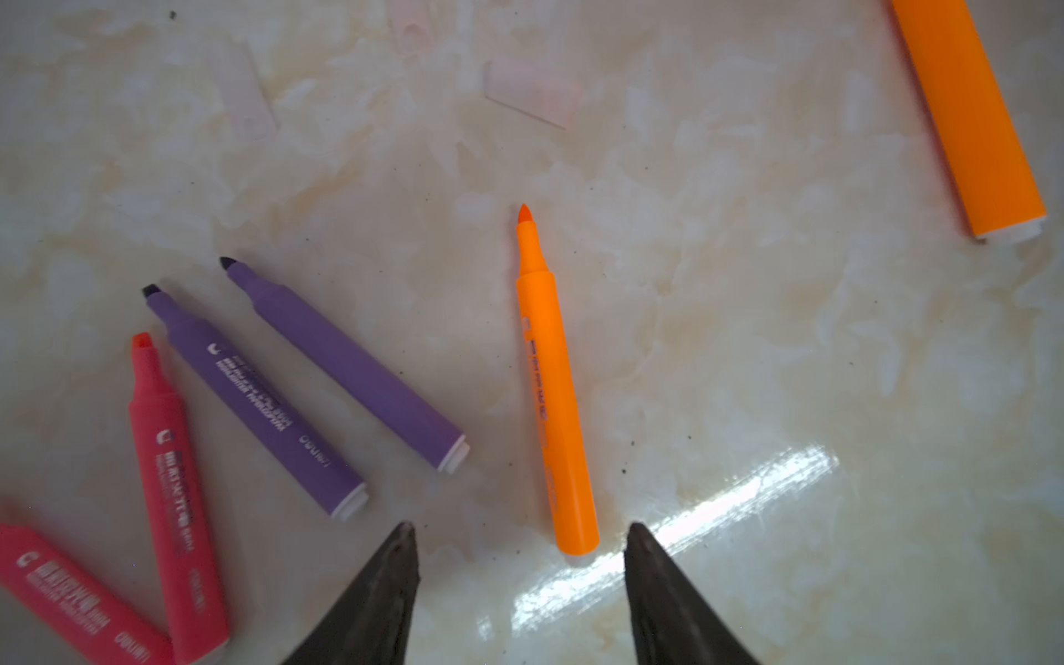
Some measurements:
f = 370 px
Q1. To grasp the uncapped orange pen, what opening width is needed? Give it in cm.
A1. 1.6 centimetres

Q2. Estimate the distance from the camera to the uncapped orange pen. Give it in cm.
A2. 13.5 centimetres

